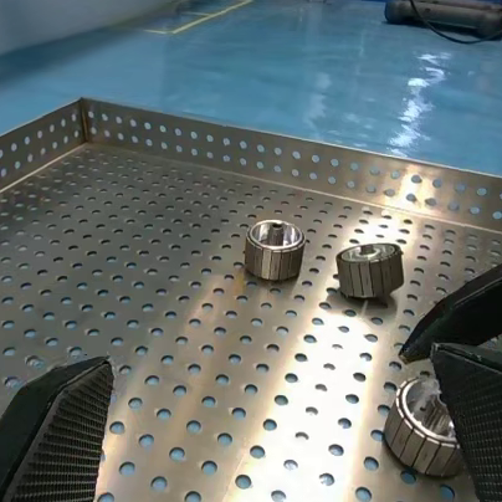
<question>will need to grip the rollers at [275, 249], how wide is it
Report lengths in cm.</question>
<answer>3.3 cm.</answer>
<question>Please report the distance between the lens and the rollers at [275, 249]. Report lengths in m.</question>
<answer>0.274 m.</answer>
